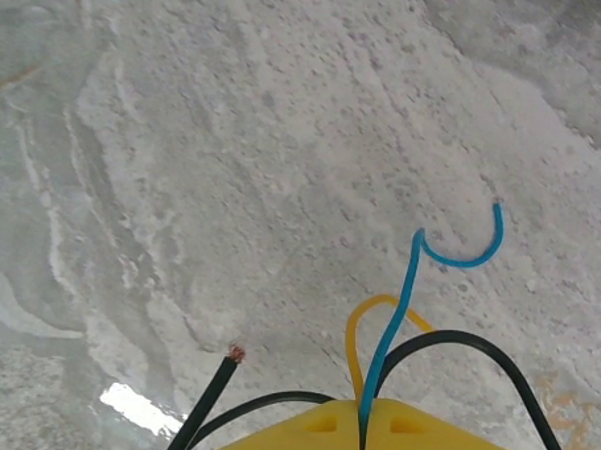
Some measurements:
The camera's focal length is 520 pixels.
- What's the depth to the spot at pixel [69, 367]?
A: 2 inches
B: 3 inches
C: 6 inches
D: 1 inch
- C
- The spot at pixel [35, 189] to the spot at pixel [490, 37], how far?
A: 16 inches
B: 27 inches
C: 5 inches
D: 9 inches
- C
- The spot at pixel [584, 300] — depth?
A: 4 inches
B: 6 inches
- B
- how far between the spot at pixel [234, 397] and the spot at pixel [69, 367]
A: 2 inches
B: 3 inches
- A
